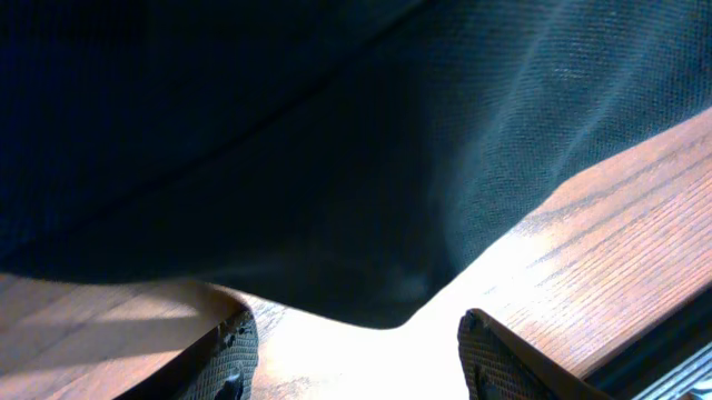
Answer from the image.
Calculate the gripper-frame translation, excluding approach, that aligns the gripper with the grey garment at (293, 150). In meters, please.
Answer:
left: 0.01m, up: 0.05m
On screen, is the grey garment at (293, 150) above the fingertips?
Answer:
yes
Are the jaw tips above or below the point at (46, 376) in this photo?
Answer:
above
